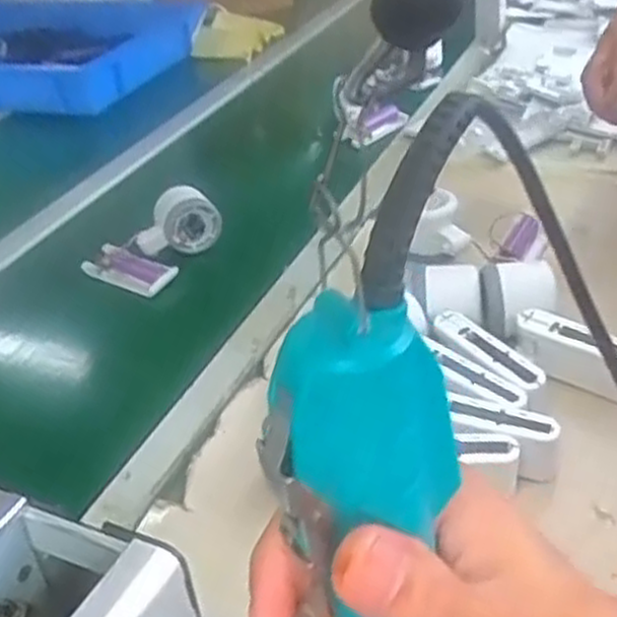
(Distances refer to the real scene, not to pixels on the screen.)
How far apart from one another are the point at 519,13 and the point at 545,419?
3.396ft

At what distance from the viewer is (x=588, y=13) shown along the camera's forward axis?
50.83 inches

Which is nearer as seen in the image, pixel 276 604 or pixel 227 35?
pixel 276 604

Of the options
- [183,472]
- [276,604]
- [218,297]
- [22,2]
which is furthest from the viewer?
[22,2]

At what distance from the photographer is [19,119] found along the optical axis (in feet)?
4.33

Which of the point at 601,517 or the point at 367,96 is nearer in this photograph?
the point at 601,517

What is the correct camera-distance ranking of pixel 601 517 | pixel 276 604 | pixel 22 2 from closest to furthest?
pixel 276 604 → pixel 601 517 → pixel 22 2

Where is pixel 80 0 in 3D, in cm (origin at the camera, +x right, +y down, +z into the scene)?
(-45.3, -61.2, 159.4)

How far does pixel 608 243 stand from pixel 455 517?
0.57 metres

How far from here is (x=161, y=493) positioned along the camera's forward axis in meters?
0.56

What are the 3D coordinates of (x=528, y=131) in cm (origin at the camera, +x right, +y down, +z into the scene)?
(26.0, -20.9, 94.5)

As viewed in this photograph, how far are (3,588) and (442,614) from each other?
237mm

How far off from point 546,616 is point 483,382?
1.073 feet

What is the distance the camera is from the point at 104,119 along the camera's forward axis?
1.38 m

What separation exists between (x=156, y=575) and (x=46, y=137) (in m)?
1.14

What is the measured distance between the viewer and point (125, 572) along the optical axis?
33.0 centimetres

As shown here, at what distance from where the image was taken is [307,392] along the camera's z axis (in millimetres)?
199

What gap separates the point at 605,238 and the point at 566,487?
32.5 centimetres

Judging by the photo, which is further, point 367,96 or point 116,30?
point 116,30

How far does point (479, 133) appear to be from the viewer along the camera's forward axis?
93.2cm

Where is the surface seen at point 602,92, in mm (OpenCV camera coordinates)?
(274, -201, 743)

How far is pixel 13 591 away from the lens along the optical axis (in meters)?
0.38

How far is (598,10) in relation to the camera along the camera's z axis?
4.210 ft
